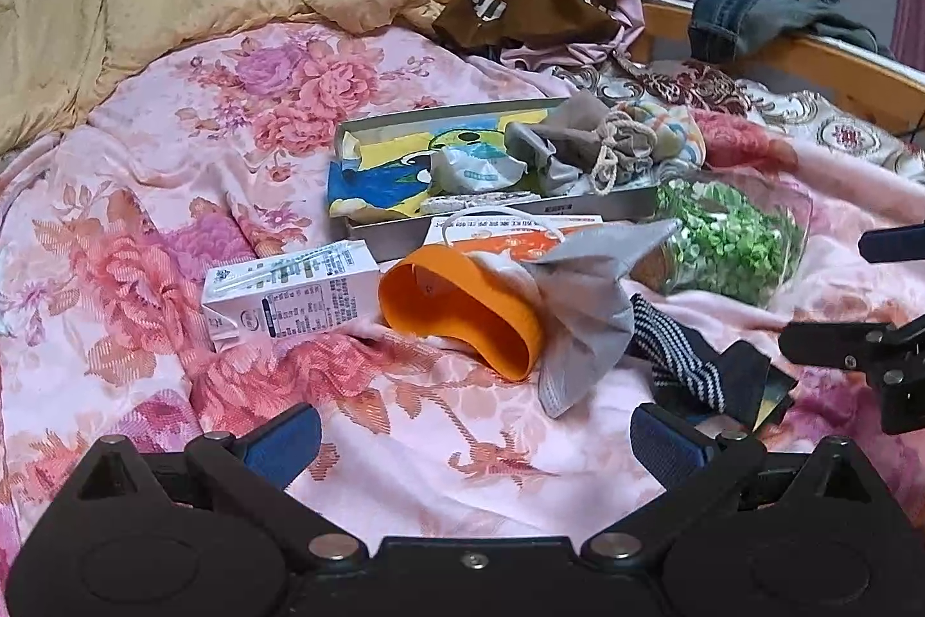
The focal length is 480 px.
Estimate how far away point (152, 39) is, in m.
0.588
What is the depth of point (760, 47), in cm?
51.0
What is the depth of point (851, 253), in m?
0.339
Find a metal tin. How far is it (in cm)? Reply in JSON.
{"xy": [445, 113], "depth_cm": 56.8}
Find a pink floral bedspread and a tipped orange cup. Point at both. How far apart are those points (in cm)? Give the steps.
Pink floral bedspread: at (149, 248), depth: about 30.4 cm
Tipped orange cup: at (464, 312), depth: about 25.7 cm
Offset in the image plane: about 24.6 cm
Depth offset = 30.4 - 25.7 = 4.7 cm
Straight-line distance = sqrt(offset in the image plane^2 + depth offset^2) = sqrt(24.6^2 + 4.7^2) = 25.0 cm
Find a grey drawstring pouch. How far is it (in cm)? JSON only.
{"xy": [599, 139], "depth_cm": 39.8}
